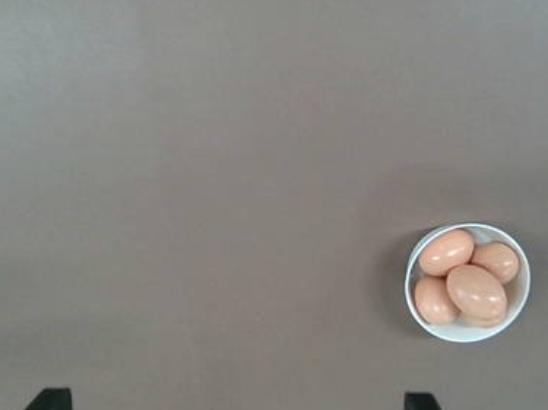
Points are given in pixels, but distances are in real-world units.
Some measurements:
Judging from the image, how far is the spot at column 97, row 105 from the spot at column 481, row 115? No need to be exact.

Straight line: 371 millimeters.

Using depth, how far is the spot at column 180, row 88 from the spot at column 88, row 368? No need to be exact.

Looks like 311 millimeters.

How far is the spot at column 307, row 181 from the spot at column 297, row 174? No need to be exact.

Approximately 12 millimeters.

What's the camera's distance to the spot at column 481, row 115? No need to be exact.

The camera is 541 millimeters from the spot at column 481, row 115.

